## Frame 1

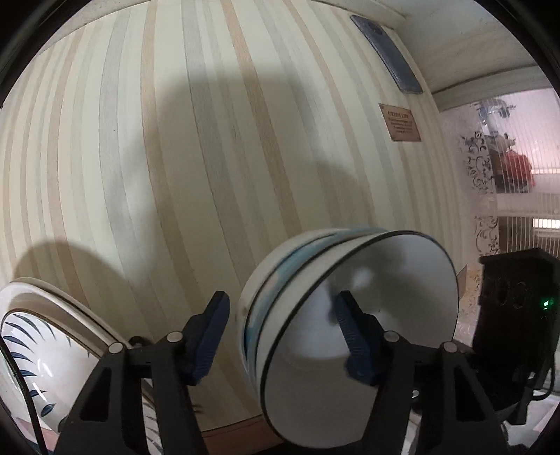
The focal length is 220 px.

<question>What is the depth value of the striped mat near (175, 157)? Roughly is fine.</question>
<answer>About 14cm.</answer>
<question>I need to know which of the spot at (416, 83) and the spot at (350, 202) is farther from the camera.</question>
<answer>The spot at (416, 83).</answer>
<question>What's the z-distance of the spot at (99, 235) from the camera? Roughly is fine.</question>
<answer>About 12cm.</answer>
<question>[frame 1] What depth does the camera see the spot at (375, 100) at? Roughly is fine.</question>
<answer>About 20cm.</answer>
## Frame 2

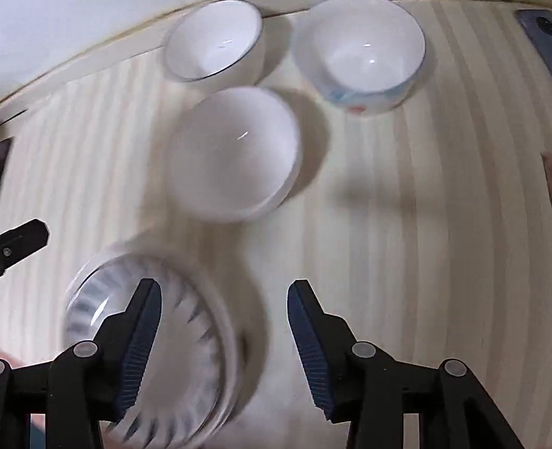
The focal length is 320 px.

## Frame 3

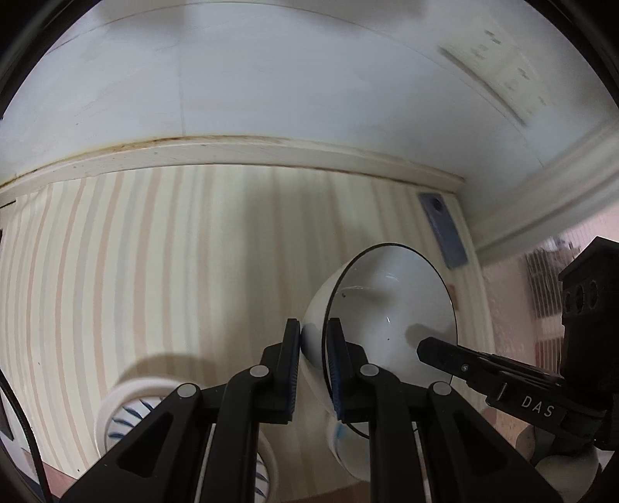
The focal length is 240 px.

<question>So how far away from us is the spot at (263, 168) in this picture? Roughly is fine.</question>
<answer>About 34cm.</answer>
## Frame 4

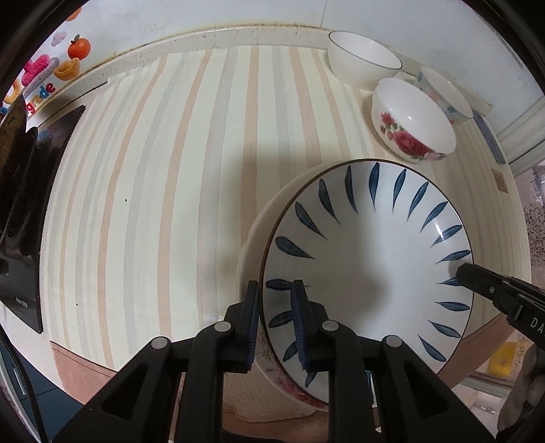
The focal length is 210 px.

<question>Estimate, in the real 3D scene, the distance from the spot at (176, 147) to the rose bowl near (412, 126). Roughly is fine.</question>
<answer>About 30cm.</answer>
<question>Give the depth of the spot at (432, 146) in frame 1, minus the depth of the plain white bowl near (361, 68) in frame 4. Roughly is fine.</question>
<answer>5cm.</answer>
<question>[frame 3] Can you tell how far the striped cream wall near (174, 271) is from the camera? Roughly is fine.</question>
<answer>About 25cm.</answer>
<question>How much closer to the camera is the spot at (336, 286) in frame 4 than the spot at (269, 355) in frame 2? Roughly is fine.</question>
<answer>12cm.</answer>
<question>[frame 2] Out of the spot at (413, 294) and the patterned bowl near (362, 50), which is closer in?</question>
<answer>The spot at (413, 294).</answer>
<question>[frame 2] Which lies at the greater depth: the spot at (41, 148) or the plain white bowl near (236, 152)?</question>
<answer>The spot at (41, 148).</answer>
